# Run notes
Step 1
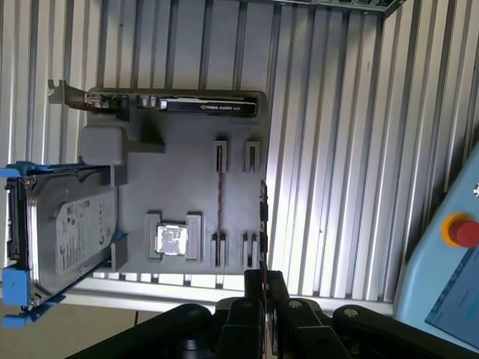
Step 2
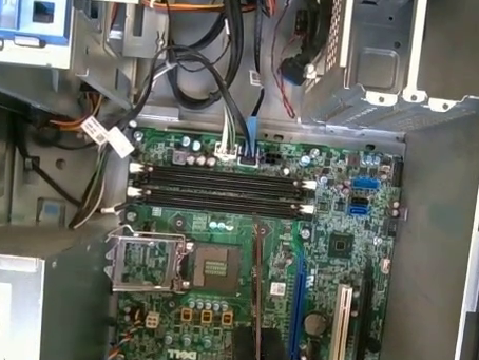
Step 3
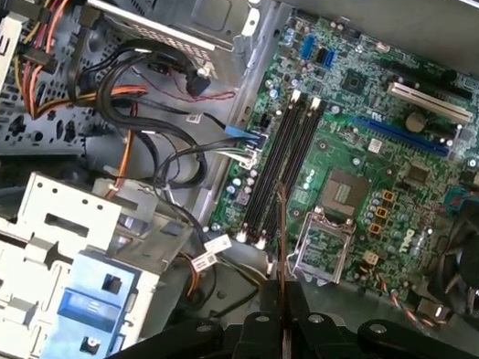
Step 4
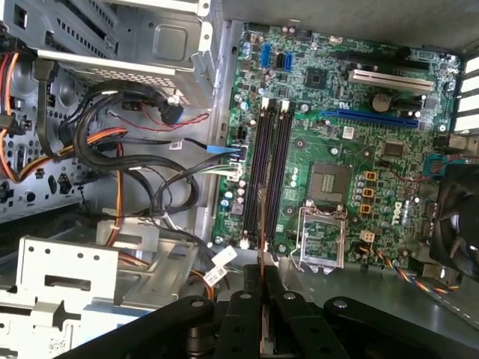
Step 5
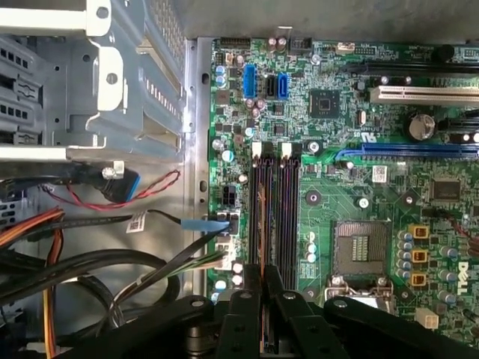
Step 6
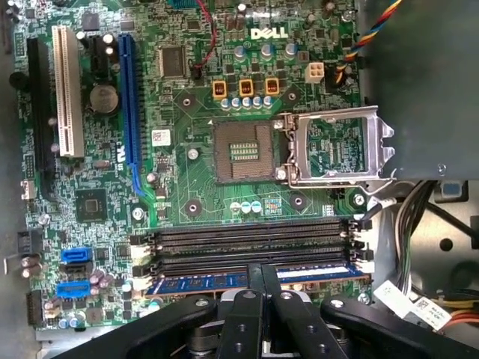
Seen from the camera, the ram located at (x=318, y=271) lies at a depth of 193 mm.
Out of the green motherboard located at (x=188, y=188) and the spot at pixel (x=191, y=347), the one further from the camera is the green motherboard located at (x=188, y=188).
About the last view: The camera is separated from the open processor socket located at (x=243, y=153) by 211 mm.
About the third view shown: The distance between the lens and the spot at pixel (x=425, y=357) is 91 mm.
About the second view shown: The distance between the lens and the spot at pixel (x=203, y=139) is 371 mm.
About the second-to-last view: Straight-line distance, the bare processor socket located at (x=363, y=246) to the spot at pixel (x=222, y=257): 112 mm.
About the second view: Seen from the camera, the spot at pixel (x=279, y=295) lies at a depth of 374 mm.
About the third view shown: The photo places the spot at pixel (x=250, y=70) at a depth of 373 mm.
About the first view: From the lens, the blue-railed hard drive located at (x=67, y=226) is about 278 mm away.
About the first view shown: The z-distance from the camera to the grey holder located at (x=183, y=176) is 378 mm.
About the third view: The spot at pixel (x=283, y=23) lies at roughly 364 mm from the camera.
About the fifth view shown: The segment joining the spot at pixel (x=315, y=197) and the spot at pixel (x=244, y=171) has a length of 58 mm.
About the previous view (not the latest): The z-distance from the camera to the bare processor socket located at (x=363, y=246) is 229 mm.
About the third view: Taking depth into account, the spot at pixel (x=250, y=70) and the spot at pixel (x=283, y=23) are 56 mm apart.
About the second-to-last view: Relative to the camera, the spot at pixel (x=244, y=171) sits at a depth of 225 mm.
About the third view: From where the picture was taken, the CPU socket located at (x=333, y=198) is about 370 mm away.
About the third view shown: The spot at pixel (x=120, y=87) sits 320 mm from the camera.
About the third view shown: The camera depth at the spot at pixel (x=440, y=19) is 284 mm.
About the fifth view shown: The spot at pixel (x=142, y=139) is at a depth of 127 mm.
